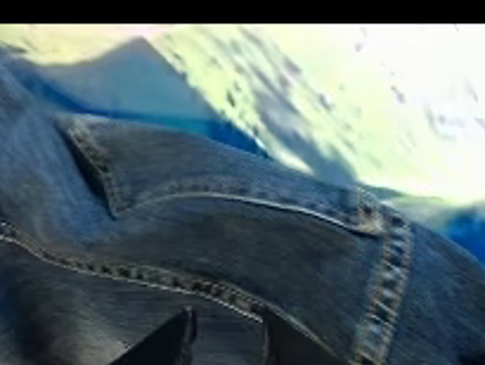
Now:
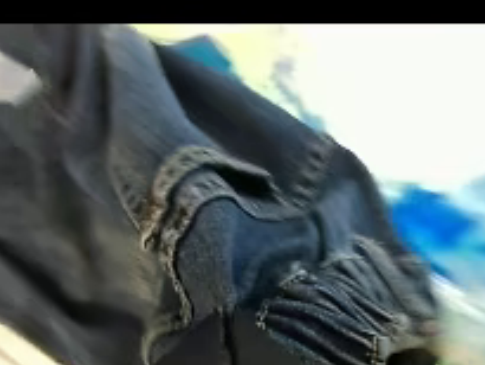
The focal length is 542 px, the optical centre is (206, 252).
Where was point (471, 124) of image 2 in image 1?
out of view
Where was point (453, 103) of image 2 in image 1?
out of view
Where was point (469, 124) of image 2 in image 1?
out of view
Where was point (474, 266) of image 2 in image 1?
out of view
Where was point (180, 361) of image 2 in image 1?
on the gripper
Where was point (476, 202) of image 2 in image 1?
out of view
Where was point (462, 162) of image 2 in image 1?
out of view
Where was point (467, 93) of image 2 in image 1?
out of view
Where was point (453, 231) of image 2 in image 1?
out of view
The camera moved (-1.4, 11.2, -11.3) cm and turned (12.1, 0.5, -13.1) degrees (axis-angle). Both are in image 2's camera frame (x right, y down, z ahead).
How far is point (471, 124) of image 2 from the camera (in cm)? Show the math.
In image 1: out of view, so can't triangulate
Depth ≈ 35.8 cm
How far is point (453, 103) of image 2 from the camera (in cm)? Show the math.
In image 1: out of view, so can't triangulate
Depth ≈ 36.2 cm
